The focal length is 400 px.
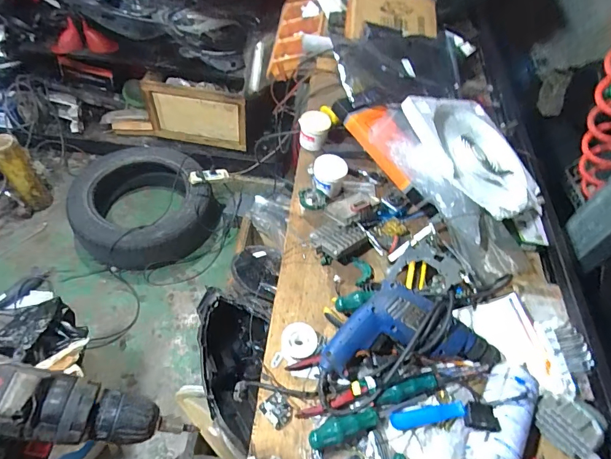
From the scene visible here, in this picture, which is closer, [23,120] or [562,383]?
[562,383]

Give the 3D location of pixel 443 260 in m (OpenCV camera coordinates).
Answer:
(0.234, 0.052, 0.676)

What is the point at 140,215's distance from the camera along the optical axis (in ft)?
5.76

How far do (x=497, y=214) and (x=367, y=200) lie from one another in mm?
225

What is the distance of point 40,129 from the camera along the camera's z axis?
1.72 meters

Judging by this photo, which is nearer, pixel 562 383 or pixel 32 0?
pixel 562 383

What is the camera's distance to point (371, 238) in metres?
0.72

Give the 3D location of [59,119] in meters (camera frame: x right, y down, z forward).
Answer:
(-1.087, -0.485, 1.729)

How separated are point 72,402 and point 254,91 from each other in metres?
1.45

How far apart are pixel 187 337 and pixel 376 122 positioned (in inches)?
42.19

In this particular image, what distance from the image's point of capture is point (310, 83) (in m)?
1.10

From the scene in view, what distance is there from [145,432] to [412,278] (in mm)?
490

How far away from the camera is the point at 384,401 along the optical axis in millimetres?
566

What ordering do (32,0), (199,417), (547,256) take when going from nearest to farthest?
(547,256), (199,417), (32,0)

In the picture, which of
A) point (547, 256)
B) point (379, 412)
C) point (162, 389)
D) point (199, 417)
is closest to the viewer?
point (379, 412)

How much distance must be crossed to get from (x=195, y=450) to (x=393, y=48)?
103.7 cm

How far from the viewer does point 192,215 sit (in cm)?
150.8

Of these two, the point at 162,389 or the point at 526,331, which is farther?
the point at 162,389

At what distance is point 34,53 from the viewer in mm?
1522

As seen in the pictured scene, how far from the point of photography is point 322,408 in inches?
22.22

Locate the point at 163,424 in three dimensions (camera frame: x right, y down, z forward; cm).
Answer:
(-11.4, 15.7, 31.8)

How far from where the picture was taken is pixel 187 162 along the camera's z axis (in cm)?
163.8

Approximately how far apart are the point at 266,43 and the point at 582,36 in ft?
4.83
